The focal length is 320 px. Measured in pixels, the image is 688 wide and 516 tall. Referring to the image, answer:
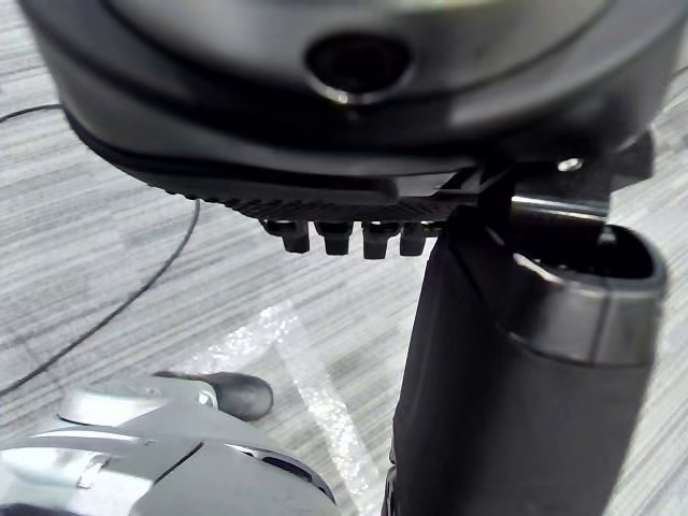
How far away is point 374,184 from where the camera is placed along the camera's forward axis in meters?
0.063

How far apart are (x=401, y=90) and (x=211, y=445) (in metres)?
0.250

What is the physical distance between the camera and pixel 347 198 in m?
0.069

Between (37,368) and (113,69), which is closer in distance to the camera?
(113,69)

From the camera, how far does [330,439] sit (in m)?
0.560

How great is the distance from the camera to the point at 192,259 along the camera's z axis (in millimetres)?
563

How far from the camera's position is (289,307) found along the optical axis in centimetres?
58.7

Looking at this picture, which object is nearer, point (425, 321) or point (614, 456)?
point (614, 456)

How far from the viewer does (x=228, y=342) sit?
0.547 metres

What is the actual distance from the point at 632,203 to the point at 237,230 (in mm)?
1099

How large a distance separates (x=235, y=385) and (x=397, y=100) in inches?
20.16

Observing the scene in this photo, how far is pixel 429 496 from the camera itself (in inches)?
2.67

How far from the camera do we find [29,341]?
1.588ft

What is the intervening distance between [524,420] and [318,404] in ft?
1.851

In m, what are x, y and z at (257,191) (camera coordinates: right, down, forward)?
(-0.021, -0.018, 0.068)

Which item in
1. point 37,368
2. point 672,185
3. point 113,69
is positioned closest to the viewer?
point 113,69

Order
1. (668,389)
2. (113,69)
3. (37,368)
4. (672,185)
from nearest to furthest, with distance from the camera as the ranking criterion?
(113,69) < (37,368) < (668,389) < (672,185)

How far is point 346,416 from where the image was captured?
22.61 inches

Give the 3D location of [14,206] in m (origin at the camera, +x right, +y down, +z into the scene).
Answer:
(-0.569, -0.116, 0.519)

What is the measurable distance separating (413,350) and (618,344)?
4.5 cm

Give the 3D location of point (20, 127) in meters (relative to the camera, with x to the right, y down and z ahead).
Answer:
(-0.595, -0.264, 0.548)

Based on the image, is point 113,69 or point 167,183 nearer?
point 113,69

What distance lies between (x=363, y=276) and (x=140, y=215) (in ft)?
1.361
